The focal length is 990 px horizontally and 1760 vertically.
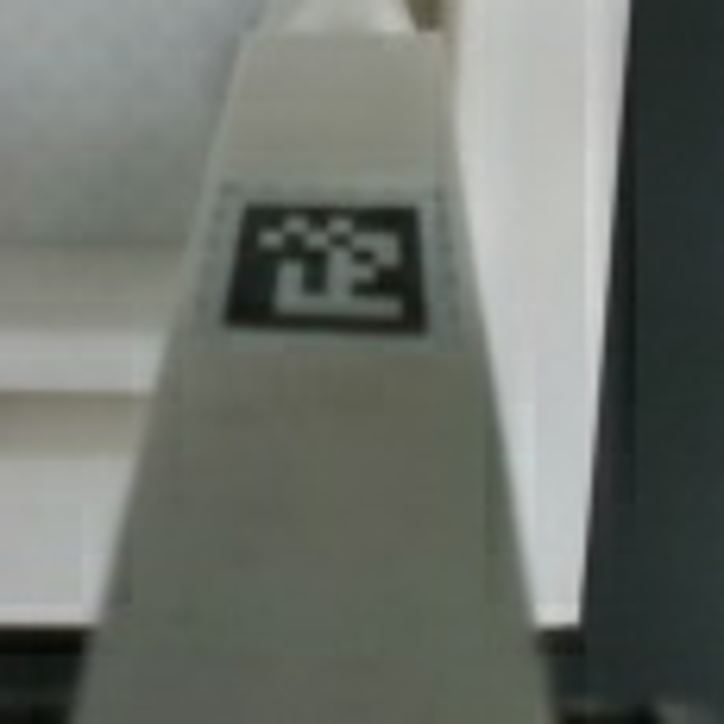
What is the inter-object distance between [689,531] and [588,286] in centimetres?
6.2

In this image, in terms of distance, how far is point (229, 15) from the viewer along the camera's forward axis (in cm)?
18.8

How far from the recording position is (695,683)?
23.4cm

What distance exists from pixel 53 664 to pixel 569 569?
11.0 cm

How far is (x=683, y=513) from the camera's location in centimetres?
22.4

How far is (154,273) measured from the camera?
19.0 cm

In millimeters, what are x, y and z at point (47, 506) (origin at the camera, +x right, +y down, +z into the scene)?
(-58, 15, 180)

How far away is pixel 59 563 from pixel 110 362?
0.024 meters

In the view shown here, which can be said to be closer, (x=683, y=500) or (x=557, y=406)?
(x=557, y=406)

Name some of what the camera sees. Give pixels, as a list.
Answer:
- upright desk leg [317,494]

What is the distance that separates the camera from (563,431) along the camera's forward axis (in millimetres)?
185

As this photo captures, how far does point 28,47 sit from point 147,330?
0.134ft

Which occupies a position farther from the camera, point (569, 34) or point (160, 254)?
point (160, 254)

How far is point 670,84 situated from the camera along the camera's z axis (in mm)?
201

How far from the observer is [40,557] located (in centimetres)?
18.2

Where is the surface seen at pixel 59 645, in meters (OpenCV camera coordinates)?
(-0.066, 0.035, 0.216)

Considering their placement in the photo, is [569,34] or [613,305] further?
[613,305]

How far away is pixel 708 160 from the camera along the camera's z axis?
0.674 feet
